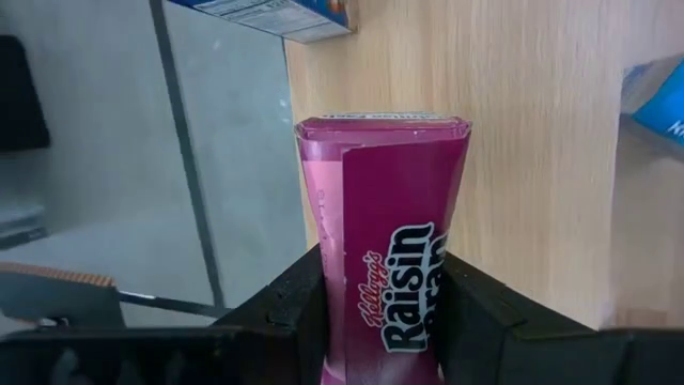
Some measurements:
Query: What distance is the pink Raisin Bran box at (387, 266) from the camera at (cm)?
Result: 7.5 cm
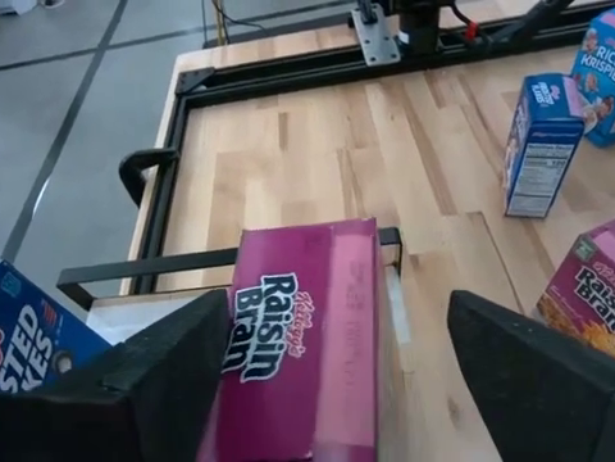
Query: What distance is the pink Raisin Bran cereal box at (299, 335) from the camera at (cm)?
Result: 10.0 cm
